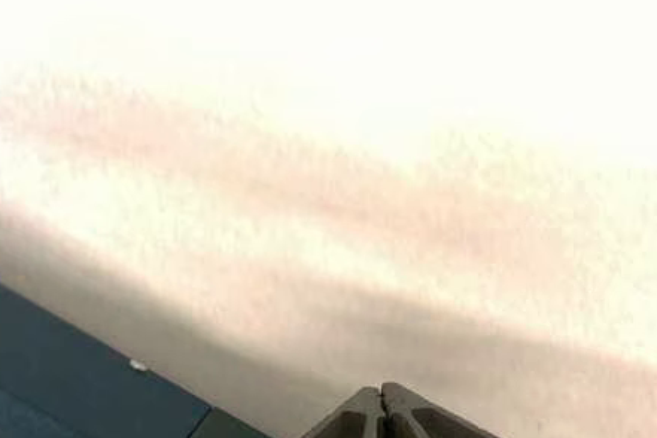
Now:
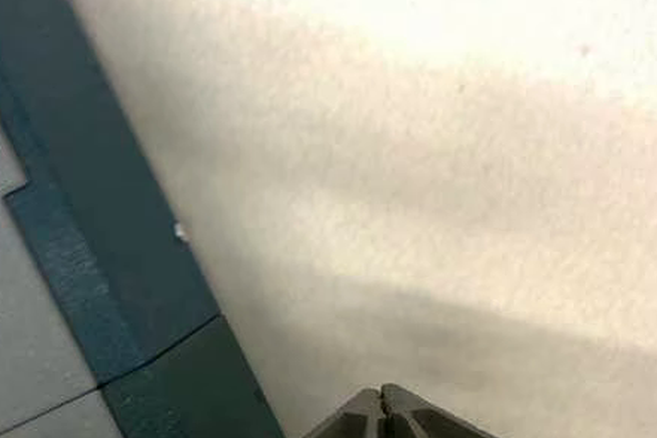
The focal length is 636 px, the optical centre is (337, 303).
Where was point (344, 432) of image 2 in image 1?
on the gripper
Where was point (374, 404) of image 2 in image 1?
on the gripper
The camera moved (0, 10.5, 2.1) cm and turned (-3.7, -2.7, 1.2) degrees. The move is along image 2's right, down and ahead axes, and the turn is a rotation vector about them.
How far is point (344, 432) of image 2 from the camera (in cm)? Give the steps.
Same point in image 1: it moves with the camera, so can't triangulate
Depth by eye ≈ 10.7 cm
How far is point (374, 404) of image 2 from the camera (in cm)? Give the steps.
Same point in image 1: it moves with the camera, so can't triangulate
Depth by eye ≈ 12.4 cm
